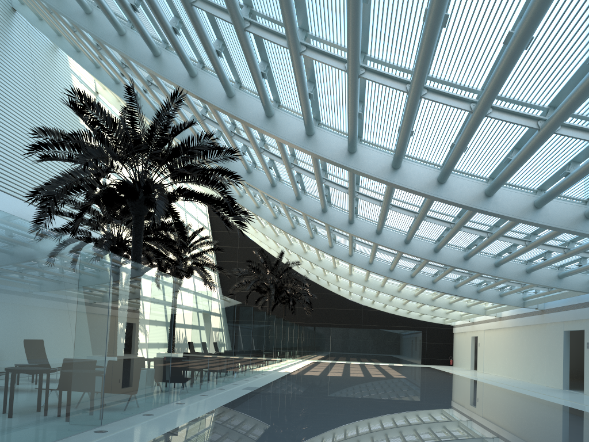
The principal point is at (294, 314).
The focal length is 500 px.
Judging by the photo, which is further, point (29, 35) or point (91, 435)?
point (29, 35)

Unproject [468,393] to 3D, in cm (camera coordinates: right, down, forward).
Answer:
(563, 257, 1622)

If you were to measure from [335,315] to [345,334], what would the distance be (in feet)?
7.22

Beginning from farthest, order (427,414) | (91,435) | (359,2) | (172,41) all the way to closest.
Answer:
(427,414) → (172,41) → (91,435) → (359,2)

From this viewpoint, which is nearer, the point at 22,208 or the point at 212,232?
the point at 22,208

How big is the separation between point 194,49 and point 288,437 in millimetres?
8071

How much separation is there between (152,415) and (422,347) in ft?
111

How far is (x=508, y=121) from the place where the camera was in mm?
7093

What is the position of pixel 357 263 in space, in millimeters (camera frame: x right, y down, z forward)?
(2800, -2243, 22291)

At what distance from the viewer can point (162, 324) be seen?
9.90 meters

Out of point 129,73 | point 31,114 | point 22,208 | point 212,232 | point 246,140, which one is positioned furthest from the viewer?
point 212,232

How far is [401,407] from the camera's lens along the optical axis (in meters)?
11.8

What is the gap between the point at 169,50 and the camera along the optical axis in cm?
1095

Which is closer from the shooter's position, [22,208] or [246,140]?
[246,140]

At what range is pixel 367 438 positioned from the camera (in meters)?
7.78

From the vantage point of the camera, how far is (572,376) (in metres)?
28.2

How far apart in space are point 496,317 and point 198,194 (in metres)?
21.8

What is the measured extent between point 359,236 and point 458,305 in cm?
1348

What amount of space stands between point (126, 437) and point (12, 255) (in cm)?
291

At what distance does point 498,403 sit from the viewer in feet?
44.7

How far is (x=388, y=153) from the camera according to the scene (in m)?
10.3

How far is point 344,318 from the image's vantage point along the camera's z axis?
40923 millimetres

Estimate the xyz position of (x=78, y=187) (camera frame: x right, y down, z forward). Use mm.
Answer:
(-4680, -2752, 10867)
